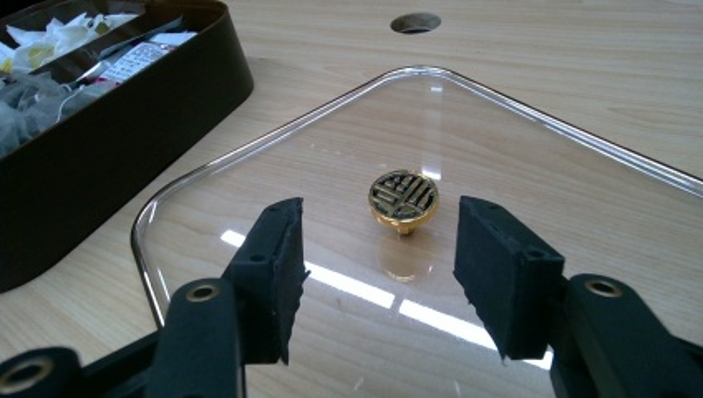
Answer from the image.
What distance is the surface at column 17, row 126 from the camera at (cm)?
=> 21.8 cm, roughly.
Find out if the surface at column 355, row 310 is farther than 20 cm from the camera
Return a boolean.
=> False
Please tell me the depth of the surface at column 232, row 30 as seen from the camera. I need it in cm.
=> Estimated at 27.9 cm.
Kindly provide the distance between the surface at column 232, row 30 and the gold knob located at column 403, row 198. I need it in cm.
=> Just about 20.7 cm.
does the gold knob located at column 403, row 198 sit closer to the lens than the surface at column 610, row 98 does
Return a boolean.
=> True
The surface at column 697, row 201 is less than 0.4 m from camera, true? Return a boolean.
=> True
